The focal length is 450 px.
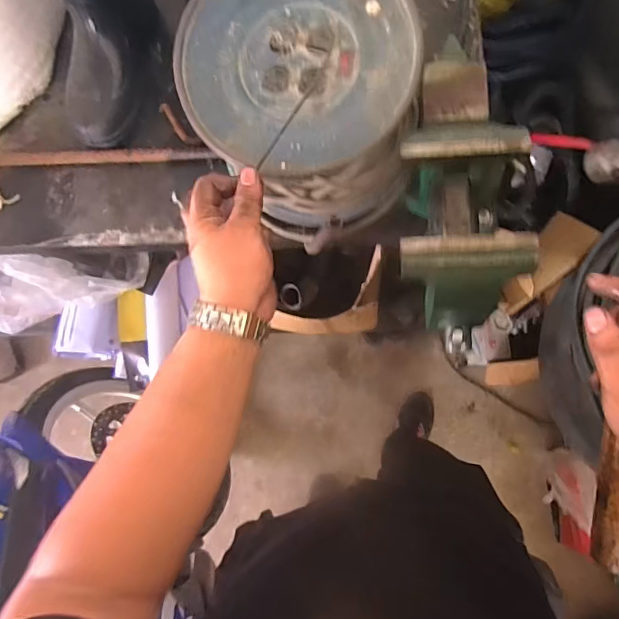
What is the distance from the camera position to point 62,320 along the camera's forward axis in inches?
42.65

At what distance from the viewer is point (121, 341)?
1.089m

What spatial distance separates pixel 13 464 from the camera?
809mm

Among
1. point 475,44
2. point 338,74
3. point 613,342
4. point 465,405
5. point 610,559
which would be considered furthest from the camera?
point 465,405

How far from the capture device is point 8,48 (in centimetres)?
68.5

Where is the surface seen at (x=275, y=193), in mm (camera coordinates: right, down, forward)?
(-39, -141, 576)

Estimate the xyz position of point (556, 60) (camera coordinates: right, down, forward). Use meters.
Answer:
(0.487, -0.488, 0.875)

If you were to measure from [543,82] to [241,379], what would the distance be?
0.905 metres

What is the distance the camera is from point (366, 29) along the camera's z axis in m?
0.473

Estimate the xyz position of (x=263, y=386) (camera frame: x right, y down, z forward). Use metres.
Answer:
(-0.144, 0.254, 1.476)

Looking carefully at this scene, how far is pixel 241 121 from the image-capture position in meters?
0.481

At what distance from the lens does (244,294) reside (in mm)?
361

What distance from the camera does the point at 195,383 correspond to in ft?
1.144

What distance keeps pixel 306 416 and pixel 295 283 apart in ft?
2.072

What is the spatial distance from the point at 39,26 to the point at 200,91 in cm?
38.0

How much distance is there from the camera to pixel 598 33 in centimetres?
82.6

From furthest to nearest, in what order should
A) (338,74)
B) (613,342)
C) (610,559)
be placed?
(338,74) → (610,559) → (613,342)

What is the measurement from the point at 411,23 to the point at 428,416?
111.7 centimetres

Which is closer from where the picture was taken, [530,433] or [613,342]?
[613,342]

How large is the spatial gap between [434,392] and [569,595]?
0.644m

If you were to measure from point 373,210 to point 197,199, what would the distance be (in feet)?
0.835

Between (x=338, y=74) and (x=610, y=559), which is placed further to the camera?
(x=338, y=74)
